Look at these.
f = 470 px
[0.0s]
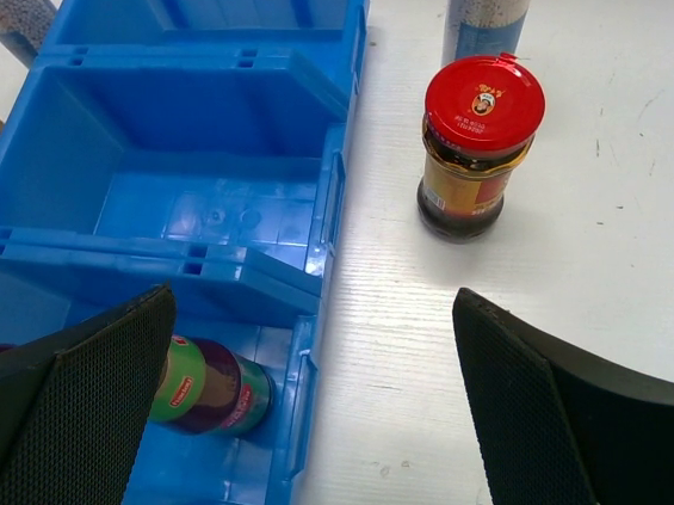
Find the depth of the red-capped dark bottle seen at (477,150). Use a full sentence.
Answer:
Seen from the camera, the red-capped dark bottle seen at (477,150) lies at a depth of 0.255 m.
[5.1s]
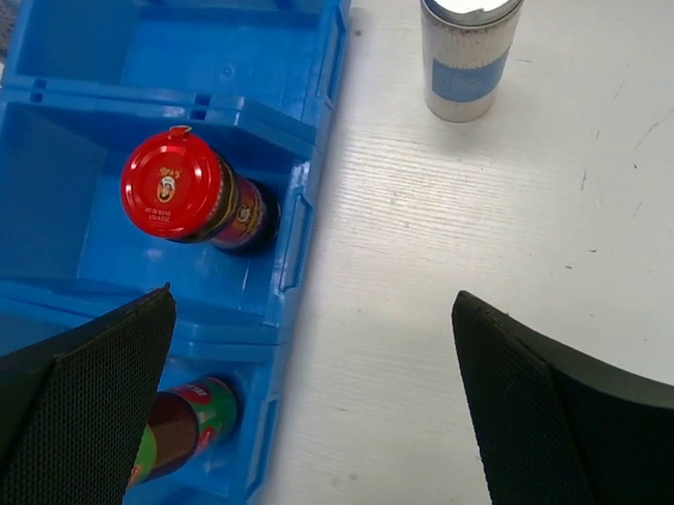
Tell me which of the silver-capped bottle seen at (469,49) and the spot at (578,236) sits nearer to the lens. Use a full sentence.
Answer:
In the comparison between the silver-capped bottle seen at (469,49) and the spot at (578,236), the closer to the camera is the silver-capped bottle seen at (469,49).
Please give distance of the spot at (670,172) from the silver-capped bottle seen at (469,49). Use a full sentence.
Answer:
The real-world distance between the spot at (670,172) and the silver-capped bottle seen at (469,49) is approximately 0.200 m.
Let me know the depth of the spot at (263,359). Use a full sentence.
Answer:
Measured from the camera, the spot at (263,359) is 0.333 m away.
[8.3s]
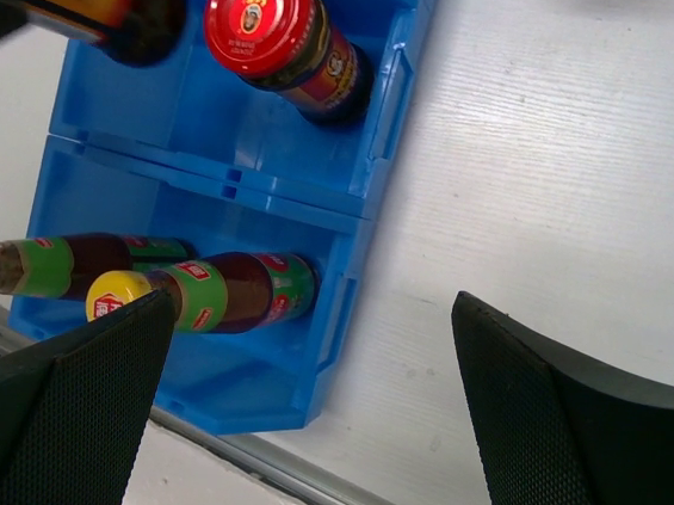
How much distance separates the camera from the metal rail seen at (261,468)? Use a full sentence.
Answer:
The camera sees the metal rail seen at (261,468) at a depth of 0.400 m.
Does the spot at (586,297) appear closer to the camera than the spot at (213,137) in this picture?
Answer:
yep
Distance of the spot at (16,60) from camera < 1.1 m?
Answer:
yep
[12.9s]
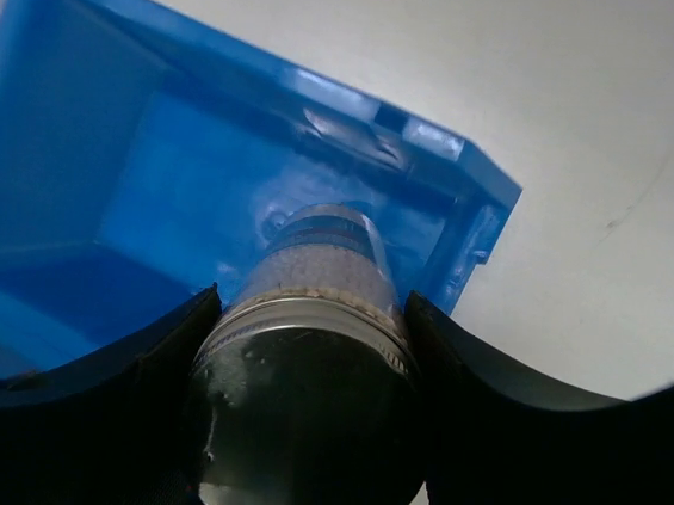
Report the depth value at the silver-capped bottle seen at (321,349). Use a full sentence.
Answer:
The camera sees the silver-capped bottle seen at (321,349) at a depth of 0.088 m.
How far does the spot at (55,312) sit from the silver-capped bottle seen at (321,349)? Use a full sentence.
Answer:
A straight line from the silver-capped bottle seen at (321,349) to the spot at (55,312) would be 0.171 m long.
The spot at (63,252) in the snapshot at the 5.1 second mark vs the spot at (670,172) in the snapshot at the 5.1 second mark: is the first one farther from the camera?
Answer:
yep
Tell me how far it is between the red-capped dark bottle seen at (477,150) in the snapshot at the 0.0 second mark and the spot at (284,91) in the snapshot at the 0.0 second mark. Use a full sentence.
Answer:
The spot at (284,91) in the snapshot at the 0.0 second mark lies at a distance from the red-capped dark bottle seen at (477,150) in the snapshot at the 0.0 second mark of about 0.153 m.
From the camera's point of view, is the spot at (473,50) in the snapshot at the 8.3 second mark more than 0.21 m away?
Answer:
yep
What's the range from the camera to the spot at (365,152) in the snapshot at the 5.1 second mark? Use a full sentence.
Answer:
Along the camera's viewing axis, the spot at (365,152) in the snapshot at the 5.1 second mark is 0.402 m out.
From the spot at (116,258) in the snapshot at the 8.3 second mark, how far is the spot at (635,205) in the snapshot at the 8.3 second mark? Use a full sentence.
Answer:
Measured in 3D, the distance from the spot at (116,258) in the snapshot at the 8.3 second mark to the spot at (635,205) in the snapshot at the 8.3 second mark is 0.356 m.
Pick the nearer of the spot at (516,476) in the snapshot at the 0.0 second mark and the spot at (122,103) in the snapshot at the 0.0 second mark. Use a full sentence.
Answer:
Weighing the spot at (516,476) in the snapshot at the 0.0 second mark against the spot at (122,103) in the snapshot at the 0.0 second mark for camera distance, the nearer is the spot at (516,476) in the snapshot at the 0.0 second mark.
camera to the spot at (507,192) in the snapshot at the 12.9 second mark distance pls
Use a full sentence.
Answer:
Looking through the camera, the spot at (507,192) in the snapshot at the 12.9 second mark is about 0.214 m away.
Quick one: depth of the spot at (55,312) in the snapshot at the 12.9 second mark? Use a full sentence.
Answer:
The estimated depth of the spot at (55,312) in the snapshot at the 12.9 second mark from the camera is 0.206 m.
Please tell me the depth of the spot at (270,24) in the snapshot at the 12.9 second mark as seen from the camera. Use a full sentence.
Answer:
The z-distance from the camera to the spot at (270,24) in the snapshot at the 12.9 second mark is 0.288 m.
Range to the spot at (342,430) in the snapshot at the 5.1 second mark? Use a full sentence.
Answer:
The camera is separated from the spot at (342,430) in the snapshot at the 5.1 second mark by 0.379 m.
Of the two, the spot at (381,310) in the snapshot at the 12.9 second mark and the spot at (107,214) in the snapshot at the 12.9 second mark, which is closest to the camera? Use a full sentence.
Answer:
Out of the spot at (381,310) in the snapshot at the 12.9 second mark and the spot at (107,214) in the snapshot at the 12.9 second mark, closest to the camera is the spot at (381,310) in the snapshot at the 12.9 second mark.
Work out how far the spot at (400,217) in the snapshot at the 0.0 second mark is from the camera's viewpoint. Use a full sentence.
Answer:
The spot at (400,217) in the snapshot at the 0.0 second mark lies at roughly 0.389 m from the camera.
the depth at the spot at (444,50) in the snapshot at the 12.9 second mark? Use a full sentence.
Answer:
Seen from the camera, the spot at (444,50) in the snapshot at the 12.9 second mark lies at a depth of 0.277 m.
